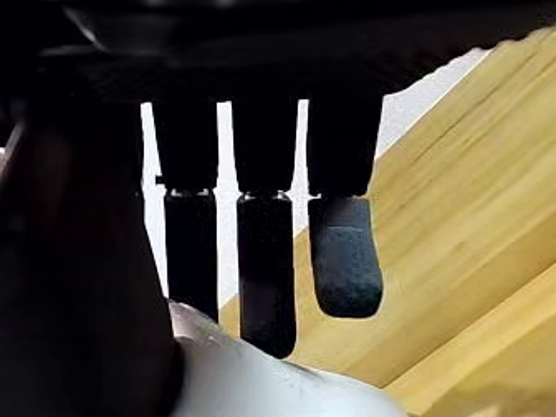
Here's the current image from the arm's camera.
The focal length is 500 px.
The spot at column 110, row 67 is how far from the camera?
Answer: I'd estimate 2.3 inches.
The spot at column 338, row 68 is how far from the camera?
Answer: I'd estimate 2.9 inches.
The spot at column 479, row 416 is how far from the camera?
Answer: I'd estimate 5.8 inches.
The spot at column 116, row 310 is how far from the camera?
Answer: I'd estimate 2.5 inches.
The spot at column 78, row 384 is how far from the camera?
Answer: I'd estimate 2.4 inches.
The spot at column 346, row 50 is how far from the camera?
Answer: I'd estimate 2.6 inches.
